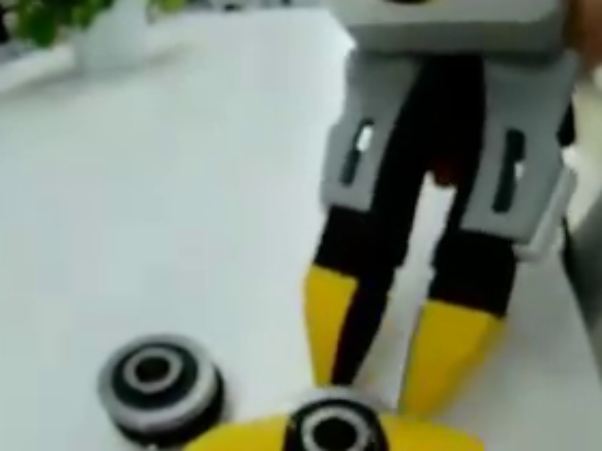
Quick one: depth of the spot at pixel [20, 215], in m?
Its depth is about 0.279 metres.
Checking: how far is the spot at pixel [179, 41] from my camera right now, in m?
About 0.950 metres.
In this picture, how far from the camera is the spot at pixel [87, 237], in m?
0.256 metres from the camera.
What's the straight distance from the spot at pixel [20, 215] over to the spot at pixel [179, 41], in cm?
I get 78.9 centimetres.
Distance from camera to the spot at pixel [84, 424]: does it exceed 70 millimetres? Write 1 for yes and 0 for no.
1
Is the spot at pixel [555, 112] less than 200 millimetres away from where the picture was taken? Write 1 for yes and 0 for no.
1
